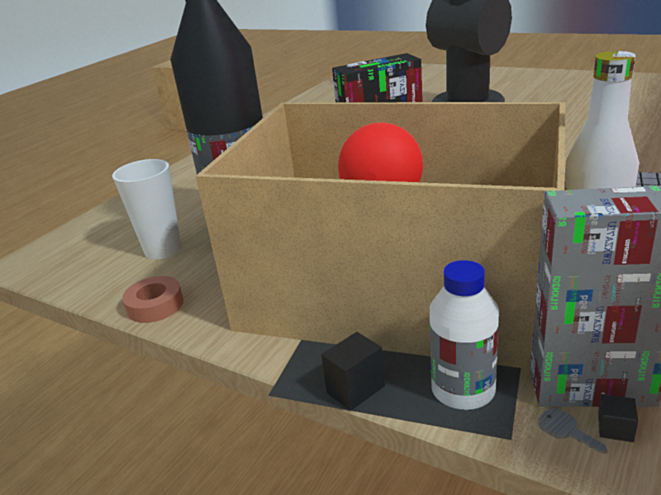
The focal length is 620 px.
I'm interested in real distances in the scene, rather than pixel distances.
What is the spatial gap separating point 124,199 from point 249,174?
18.7cm

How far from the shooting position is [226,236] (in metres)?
0.559

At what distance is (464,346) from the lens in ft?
1.526

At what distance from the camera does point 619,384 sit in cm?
47.2

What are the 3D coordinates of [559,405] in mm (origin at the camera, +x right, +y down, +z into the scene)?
(181, 125, 489)

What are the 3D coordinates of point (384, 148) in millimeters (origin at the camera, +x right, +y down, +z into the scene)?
(49, -90, 556)

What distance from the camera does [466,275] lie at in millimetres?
456

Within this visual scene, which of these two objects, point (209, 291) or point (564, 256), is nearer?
point (564, 256)

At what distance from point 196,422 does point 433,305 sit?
1223mm

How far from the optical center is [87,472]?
145.5 centimetres

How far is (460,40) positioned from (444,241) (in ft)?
1.963

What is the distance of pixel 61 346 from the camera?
1.896 m

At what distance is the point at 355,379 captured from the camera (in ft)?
1.639

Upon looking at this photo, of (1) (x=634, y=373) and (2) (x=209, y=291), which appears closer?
(1) (x=634, y=373)

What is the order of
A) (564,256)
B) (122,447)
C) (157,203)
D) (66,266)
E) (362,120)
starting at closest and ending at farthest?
1. (564,256)
2. (362,120)
3. (157,203)
4. (66,266)
5. (122,447)

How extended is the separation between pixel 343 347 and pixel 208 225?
0.166 meters

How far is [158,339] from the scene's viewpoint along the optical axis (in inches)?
24.46
